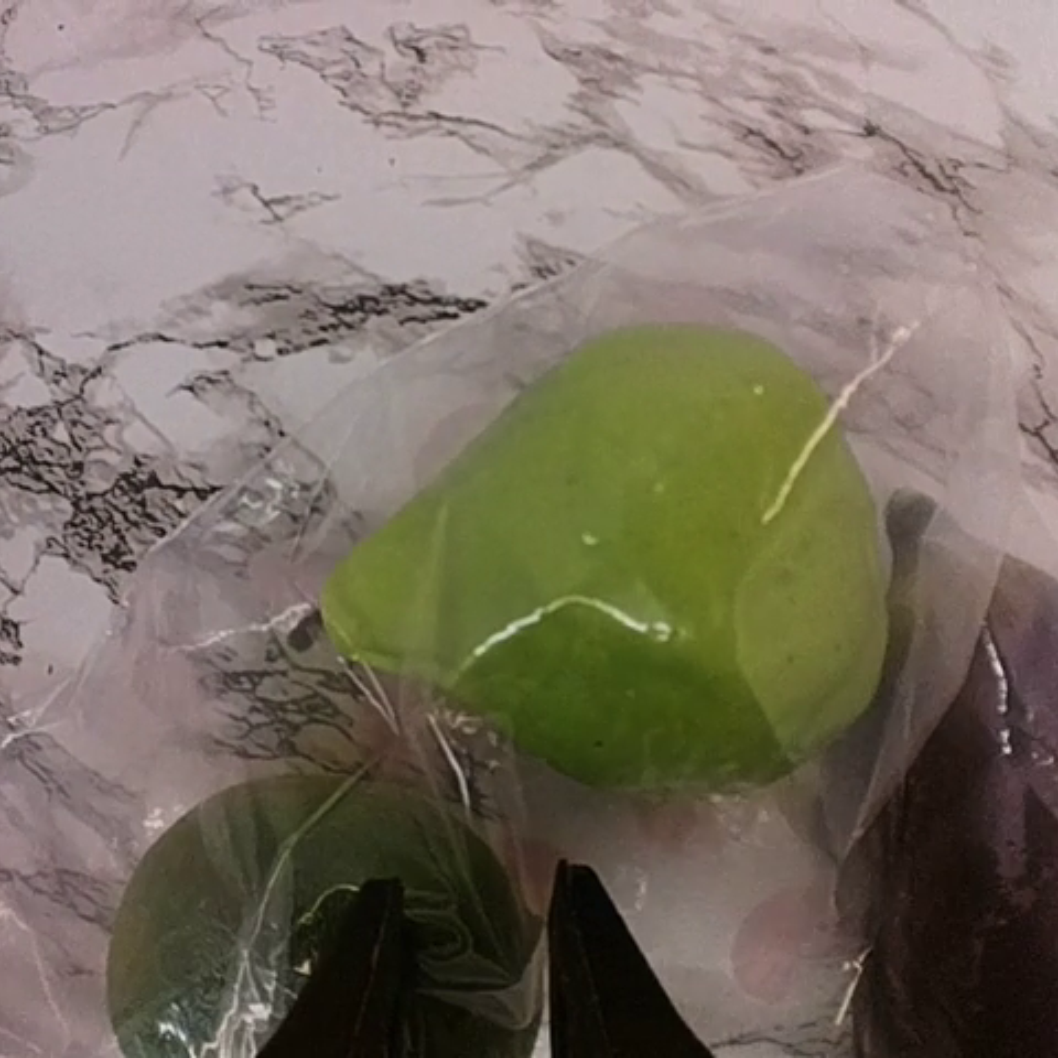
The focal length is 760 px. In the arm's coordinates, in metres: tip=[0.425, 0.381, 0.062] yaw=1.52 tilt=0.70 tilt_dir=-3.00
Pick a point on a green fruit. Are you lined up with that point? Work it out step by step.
Green fruit: pixel (605, 578)
Spot straight below the gripper: (476, 903)
Gap right in the image ≈ 0.018 m
Gap up in the image ≈ 0.042 m
Image right, in the arm's axes = (cos(yaw), sin(yaw)) = (cos(1.52), sin(1.52)) = (0.051, 0.999)
Image up, in the arm's axes = (-sin(yaw), cos(yaw)) = (-0.999, 0.051)
Move = gap right · image right + gap up · image up = 0.018 · (0.051, 0.999) + 0.042 · (-0.999, 0.051) = (-0.041, 0.020) m
Goal = tip + move = (0.425, 0.381) + (-0.041, 0.020) = (0.384, 0.401) m
Distance to move = √((-0.041)² + 0.020²) = 0.046 m
Lined up (within 0.02 m)? 0.046 ≥ 0.02, so no
